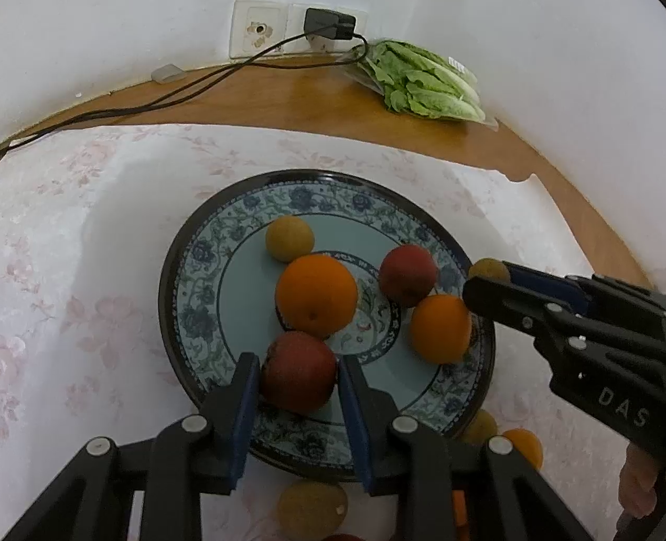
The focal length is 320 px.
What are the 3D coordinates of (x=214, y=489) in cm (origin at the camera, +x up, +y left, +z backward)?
(-5.3, 2.7, -6.2)

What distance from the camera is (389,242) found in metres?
0.20

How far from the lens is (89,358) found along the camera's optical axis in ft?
0.37

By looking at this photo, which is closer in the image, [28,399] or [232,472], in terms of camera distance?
[232,472]

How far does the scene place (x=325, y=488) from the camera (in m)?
0.10

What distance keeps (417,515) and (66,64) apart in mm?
418

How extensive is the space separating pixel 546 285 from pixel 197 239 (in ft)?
0.59

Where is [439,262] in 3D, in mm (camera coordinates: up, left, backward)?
(5, -68, -198)

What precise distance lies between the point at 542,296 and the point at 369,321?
0.09 meters

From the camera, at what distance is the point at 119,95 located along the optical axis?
0.858ft

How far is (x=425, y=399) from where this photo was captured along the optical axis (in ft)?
0.47

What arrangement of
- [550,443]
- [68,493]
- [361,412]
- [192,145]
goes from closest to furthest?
[68,493] < [361,412] < [550,443] < [192,145]

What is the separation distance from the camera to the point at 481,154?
375 millimetres

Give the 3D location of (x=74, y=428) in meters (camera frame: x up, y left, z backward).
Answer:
(-0.068, 0.108, -0.093)

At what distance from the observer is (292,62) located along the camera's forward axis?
1.329 feet

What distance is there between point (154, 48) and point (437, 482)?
434 mm

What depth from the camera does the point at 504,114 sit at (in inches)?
20.68

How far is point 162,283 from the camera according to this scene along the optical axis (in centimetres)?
12.7

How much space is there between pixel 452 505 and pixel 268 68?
459mm

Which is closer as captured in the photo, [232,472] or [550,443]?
[232,472]

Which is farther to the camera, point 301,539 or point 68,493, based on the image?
point 301,539

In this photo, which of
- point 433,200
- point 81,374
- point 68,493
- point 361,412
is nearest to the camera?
point 68,493

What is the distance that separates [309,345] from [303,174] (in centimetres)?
12.2
